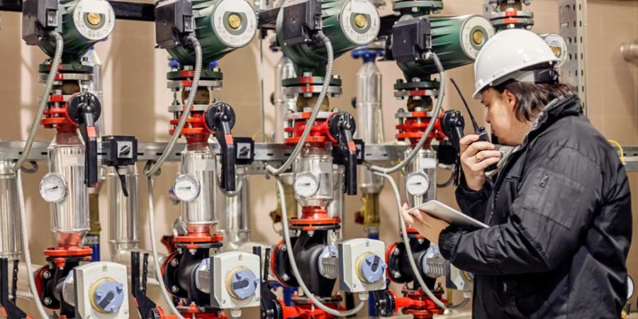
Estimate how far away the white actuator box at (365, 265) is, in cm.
304.5
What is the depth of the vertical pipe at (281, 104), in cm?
389.5
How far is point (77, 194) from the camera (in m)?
2.771
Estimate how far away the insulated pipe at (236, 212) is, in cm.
352.0
